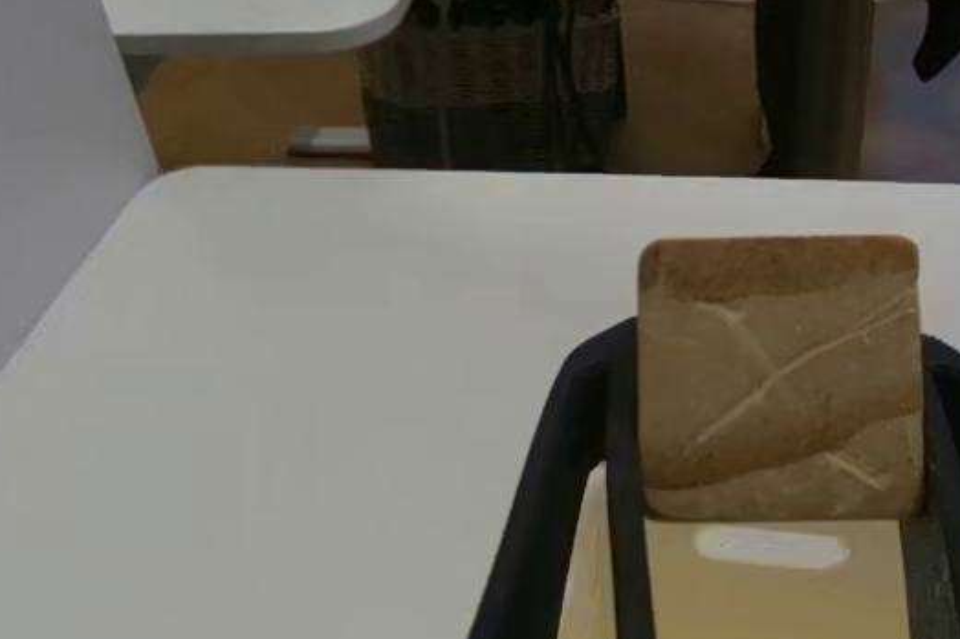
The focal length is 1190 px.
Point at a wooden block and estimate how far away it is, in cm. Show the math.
Position in the image: (779, 317)
Edges: (637, 381), (919, 377)
Apparent size = sqrt((919 - 637)^2 + (381 - 377)^2) = 282 px
Physical size ≈ 2.6 cm
Depth = focal length * physical size / apparent size = 1190 * 2.6 / 282 = 11.0 cm
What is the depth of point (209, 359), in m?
0.541
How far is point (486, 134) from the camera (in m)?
1.345
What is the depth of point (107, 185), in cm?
63.3
